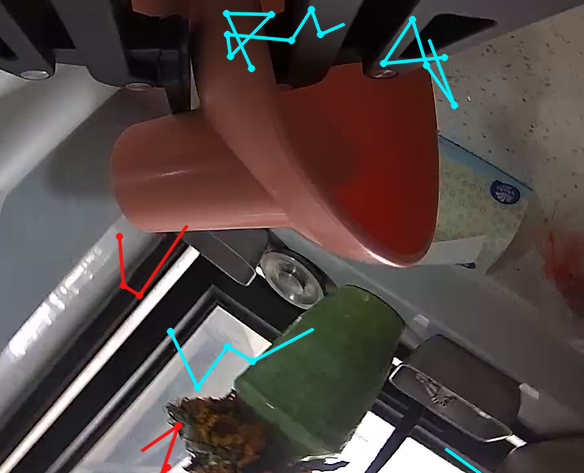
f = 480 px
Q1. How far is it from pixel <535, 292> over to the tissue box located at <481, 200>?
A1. 4.9 in.

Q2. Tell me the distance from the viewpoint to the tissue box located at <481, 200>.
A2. 14.1 in.

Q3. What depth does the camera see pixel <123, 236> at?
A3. 20.3 in.

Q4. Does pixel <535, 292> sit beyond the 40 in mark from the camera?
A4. No.

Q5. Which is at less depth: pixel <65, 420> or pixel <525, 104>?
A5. Pixel <525, 104>.

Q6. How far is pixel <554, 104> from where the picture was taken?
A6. 11.2 in.

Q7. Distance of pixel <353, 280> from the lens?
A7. 18.6 in.

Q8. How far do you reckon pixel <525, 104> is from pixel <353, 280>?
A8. 9.5 in.

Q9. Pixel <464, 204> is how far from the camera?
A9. 14.1 in.

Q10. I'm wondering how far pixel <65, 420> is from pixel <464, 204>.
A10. 20.8 in.

